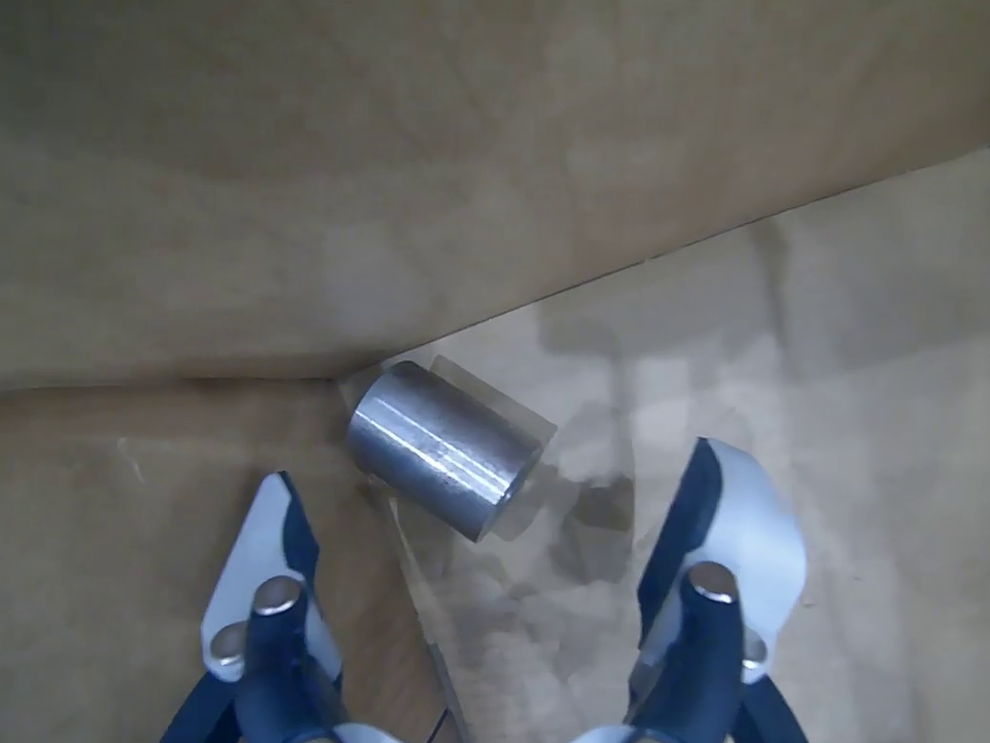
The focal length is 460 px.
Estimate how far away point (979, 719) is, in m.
0.142
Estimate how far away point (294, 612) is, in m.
0.081
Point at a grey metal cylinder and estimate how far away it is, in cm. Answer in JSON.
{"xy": [419, 433], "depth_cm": 13.4}
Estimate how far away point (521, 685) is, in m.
0.184
